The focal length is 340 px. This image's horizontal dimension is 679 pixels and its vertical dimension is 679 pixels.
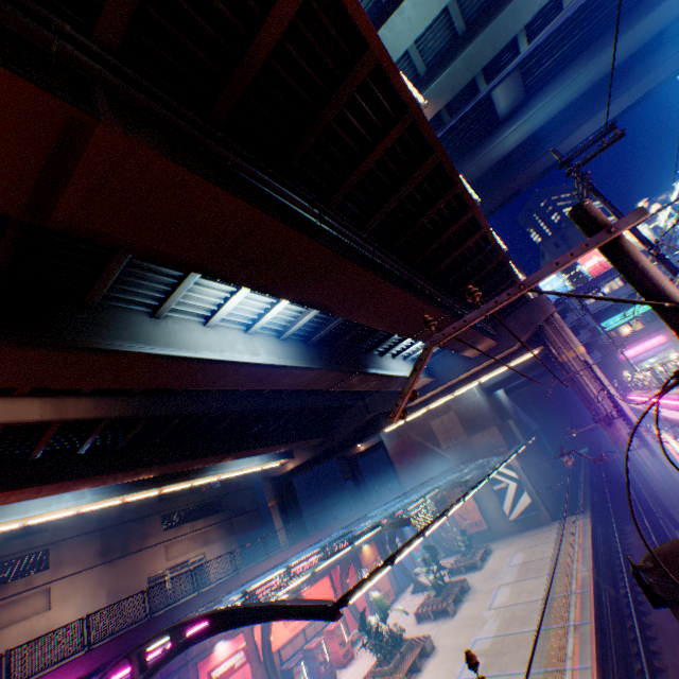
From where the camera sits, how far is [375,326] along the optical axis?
542 inches

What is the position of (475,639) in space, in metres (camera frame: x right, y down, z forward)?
(6.91, 15.19, 17.20)

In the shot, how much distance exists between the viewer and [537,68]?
27688 millimetres

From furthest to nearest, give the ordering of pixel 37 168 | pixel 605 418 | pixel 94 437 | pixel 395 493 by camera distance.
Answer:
pixel 395 493 → pixel 605 418 → pixel 94 437 → pixel 37 168

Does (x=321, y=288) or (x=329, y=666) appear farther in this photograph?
(x=329, y=666)

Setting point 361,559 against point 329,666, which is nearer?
point 329,666

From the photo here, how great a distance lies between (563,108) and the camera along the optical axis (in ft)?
99.0

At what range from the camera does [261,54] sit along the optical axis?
570 centimetres

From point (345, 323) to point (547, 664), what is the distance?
1602 cm

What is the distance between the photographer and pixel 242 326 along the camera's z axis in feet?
42.4

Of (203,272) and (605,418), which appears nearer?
(203,272)

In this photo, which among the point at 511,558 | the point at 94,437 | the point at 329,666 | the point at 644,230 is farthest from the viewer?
the point at 644,230

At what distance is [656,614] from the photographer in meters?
15.5

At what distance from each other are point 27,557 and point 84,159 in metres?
39.4

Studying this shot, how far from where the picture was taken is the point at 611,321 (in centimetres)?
4684

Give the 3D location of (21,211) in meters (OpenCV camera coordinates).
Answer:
(-4.75, -1.91, 5.07)

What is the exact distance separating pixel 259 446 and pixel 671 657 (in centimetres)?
2244

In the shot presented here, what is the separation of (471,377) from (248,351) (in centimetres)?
2003

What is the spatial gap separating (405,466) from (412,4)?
1495 inches

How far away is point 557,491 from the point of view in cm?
3809

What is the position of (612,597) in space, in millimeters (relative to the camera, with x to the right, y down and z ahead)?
(14434, 13649, 17938)

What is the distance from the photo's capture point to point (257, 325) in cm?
1266

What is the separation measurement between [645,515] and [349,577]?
22.9 metres
